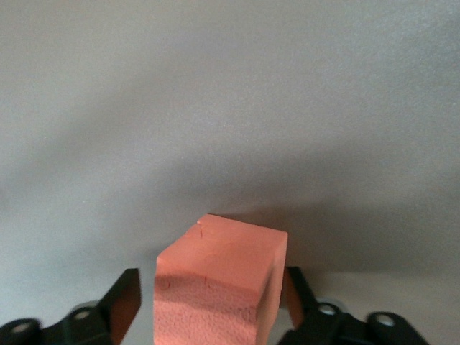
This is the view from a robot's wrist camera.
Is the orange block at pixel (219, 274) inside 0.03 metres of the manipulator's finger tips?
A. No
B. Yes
A.
